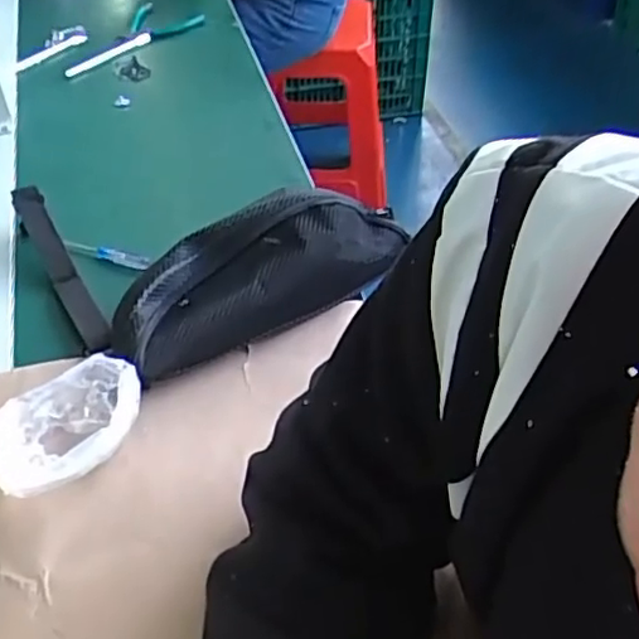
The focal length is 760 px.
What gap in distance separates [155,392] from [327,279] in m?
0.17

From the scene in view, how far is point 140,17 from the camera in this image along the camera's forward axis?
1070mm

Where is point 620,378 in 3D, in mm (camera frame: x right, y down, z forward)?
(96, 19, 242)

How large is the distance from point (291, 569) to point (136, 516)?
14.7 cm

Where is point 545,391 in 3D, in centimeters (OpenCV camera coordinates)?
(7.8, 2.5, 26.3)

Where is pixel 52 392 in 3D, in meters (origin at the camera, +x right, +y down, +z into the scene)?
(-0.194, 0.053, 0.556)

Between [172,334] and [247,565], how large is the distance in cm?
22.7

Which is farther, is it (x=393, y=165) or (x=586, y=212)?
(x=393, y=165)

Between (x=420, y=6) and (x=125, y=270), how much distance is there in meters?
1.68

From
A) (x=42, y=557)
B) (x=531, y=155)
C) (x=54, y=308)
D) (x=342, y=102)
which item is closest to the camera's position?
(x=531, y=155)

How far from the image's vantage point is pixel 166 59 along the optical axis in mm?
985

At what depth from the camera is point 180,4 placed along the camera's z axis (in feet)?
3.65

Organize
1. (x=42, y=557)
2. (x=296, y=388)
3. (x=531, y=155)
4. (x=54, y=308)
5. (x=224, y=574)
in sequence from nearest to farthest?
1. (x=531, y=155)
2. (x=224, y=574)
3. (x=42, y=557)
4. (x=296, y=388)
5. (x=54, y=308)

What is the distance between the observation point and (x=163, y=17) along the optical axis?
1074 millimetres

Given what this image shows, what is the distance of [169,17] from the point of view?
1075 millimetres

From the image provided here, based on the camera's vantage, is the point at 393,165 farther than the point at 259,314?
Yes

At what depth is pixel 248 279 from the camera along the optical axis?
62.8 cm

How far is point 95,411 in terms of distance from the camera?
0.55 m

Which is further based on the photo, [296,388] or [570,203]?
[296,388]

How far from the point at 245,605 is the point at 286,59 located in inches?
52.36

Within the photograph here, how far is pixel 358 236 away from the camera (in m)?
0.66

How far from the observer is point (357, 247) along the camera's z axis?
0.66 m

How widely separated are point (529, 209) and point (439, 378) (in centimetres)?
8.0
